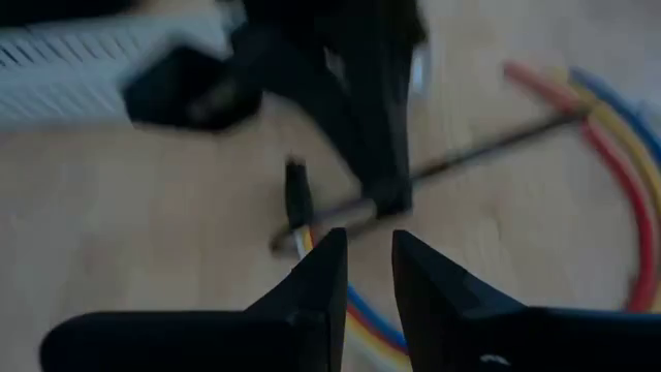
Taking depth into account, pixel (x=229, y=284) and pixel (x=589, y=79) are 267 mm apart.
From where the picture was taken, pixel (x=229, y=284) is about 190 mm away.
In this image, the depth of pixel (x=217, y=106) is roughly 170 mm.
